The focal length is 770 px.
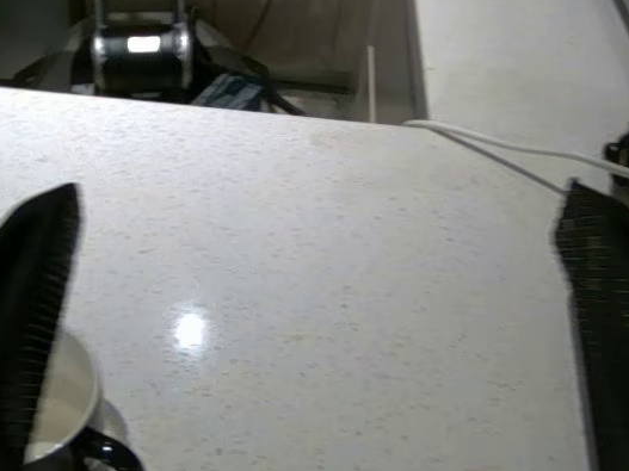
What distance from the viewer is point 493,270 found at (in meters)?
0.59

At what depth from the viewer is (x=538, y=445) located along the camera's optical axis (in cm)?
48.4

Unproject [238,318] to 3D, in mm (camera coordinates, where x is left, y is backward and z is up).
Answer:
(55, -539, -59)

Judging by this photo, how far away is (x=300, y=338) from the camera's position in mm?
531

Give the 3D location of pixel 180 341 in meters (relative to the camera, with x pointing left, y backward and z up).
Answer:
(0.093, -0.521, -0.073)

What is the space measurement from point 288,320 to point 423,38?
1.398ft

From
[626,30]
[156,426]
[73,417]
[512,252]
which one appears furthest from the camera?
[626,30]

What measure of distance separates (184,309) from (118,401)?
0.279ft

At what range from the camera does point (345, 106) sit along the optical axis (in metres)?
2.00

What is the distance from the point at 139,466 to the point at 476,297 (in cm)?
29.0

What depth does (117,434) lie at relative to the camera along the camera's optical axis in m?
0.46

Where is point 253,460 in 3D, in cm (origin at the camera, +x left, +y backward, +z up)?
(3.8, -46.1, -13.7)

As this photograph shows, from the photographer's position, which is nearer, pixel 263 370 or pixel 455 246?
pixel 263 370

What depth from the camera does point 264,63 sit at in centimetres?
202.1

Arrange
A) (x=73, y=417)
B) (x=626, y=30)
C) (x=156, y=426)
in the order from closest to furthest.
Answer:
(x=73, y=417) → (x=156, y=426) → (x=626, y=30)

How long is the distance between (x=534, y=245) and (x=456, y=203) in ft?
0.23

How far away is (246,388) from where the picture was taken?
49.8 centimetres

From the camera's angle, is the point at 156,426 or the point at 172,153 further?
the point at 172,153

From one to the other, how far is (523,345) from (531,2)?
520mm

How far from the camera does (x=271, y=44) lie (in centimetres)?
198.7

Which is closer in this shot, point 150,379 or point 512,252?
point 150,379

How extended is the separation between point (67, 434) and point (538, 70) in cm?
62.0

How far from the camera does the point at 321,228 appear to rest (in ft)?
2.01
